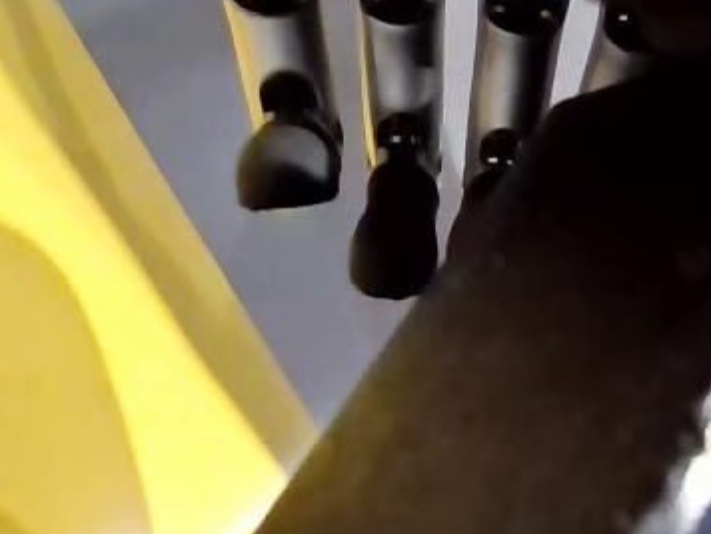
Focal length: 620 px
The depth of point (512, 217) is 0.06 m.
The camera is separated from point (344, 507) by 0.05 m.
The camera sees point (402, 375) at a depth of 0.06 m.
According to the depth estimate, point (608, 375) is 0.05 m from the camera.
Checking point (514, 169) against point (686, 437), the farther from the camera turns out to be point (514, 169).
